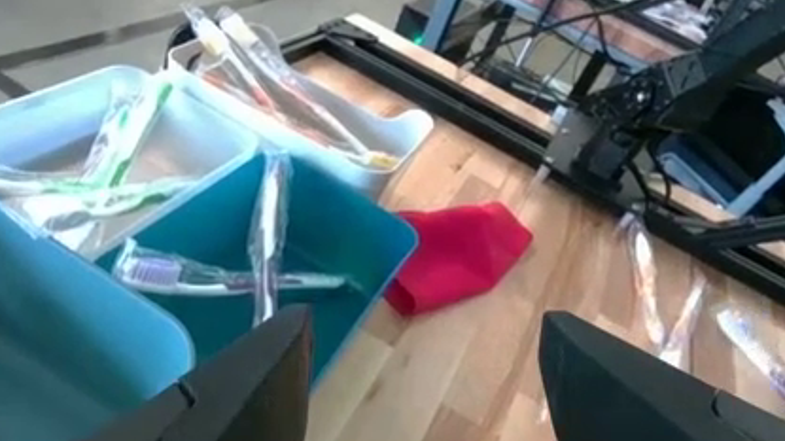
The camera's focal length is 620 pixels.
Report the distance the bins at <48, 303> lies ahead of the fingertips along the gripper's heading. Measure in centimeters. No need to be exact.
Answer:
17 centimeters from the fingertips.
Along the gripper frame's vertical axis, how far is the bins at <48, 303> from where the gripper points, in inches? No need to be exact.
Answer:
It's 3 inches down.
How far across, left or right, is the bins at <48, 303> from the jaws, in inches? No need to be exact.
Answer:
Estimate: 7 inches to the left.
